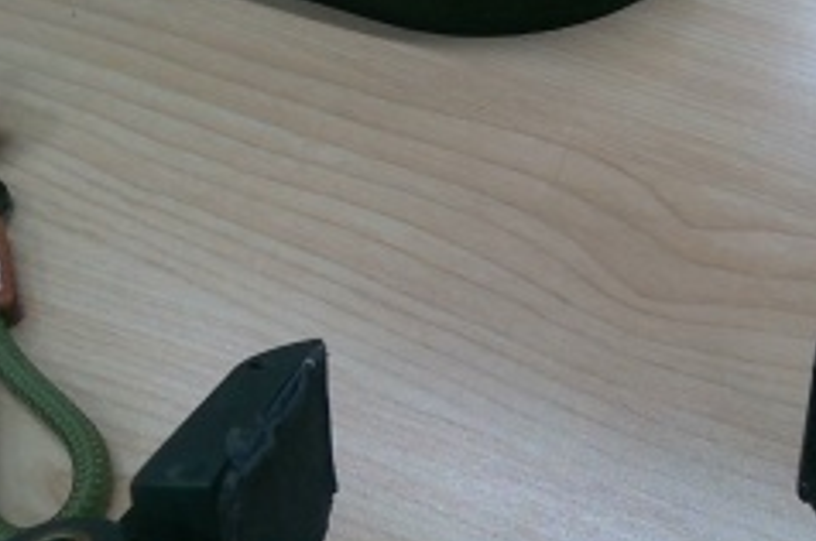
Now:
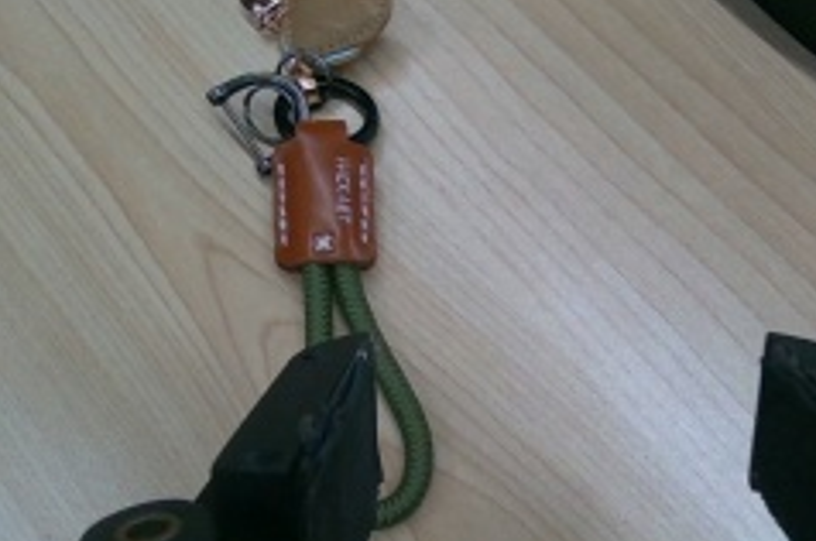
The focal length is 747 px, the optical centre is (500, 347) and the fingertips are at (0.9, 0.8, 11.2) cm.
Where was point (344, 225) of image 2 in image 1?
out of view
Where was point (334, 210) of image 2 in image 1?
out of view
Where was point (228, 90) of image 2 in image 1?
out of view
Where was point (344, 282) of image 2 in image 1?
out of view
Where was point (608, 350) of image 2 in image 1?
[282, 304]
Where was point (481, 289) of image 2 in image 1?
[141, 298]
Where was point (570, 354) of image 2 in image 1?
[242, 320]
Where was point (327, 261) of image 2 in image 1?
out of view
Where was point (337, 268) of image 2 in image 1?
out of view
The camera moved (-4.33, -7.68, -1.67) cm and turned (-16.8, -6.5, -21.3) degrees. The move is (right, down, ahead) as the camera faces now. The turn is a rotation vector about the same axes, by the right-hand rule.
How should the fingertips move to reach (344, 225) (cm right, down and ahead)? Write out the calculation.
Same point in image 1: out of view, so can't triangulate
Depth ≈ 18.5 cm
Right of the camera = (x − centre x) × depth / focal length = (344 − 500) × 18.5 / 747 = -3.9 cm
Down from the camera = (y − centre y) × depth / focal length = (225 − 347) × 18.5 / 747 = -3.0 cm
From the fingertips = (right, down, depth) − fingertips = (-3.9, -3.0, 18.5) − (0.9, 0.8, 11.2) = (-4.8, -3.8, 7.3) cm
Between the fingers? no
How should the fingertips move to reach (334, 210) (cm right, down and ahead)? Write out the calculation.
Same point in image 1: out of view, so can't triangulate
Depth ≈ 18.5 cm
Right of the camera = (x − centre x) × depth / focal length = (334 − 500) × 18.5 / 747 = -4.1 cm
Down from the camera = (y − centre y) × depth / focal length = (210 − 347) × 18.5 / 747 = -3.4 cm
From the fingertips = (right, down, depth) − fingertips = (-4.1, -3.4, 18.5) − (0.9, 0.8, 11.2) = (-5.0, -4.2, 7.3) cm
Between the fingers? no
